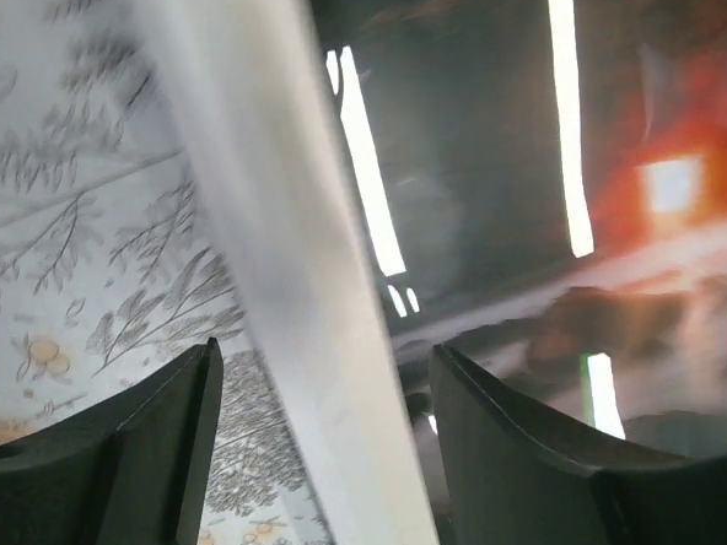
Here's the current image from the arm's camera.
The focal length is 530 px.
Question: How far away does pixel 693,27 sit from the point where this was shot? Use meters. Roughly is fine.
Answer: 0.19

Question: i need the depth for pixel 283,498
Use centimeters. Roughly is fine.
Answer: 24

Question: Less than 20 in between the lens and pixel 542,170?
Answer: yes

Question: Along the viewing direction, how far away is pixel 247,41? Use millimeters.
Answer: 163

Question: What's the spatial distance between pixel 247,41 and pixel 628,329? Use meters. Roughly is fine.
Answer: 0.20

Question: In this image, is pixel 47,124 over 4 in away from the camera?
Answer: yes

